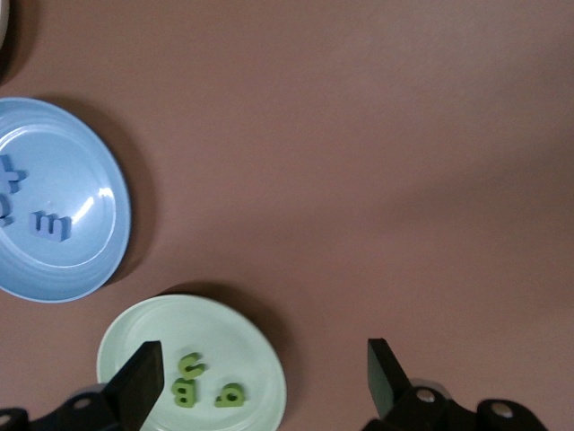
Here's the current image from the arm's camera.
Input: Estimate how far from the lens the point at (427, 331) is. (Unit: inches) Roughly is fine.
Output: I'd estimate 13 in.
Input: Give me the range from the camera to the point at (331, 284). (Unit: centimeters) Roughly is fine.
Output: Estimated at 34 cm.
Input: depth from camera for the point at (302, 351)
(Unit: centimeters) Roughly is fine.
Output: That's 35 cm.
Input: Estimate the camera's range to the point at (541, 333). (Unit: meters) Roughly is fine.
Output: Maybe 0.32 m.
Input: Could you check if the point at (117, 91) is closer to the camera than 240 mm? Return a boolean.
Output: False
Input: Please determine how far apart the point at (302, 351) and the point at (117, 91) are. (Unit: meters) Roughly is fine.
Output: About 0.31 m.
